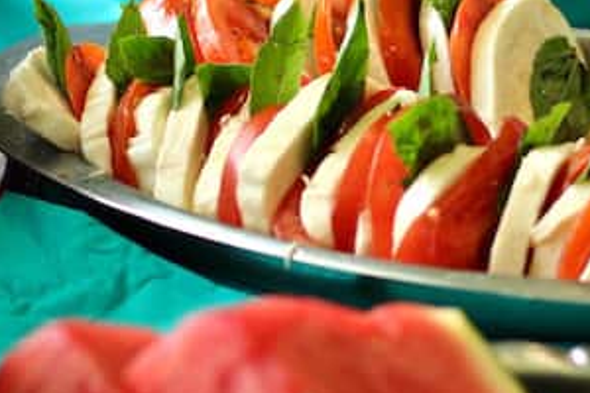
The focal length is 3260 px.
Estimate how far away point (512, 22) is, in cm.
97.2
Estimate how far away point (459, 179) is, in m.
0.910
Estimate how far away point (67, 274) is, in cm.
94.3
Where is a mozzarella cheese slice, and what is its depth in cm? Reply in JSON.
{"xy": [278, 158], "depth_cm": 92.5}
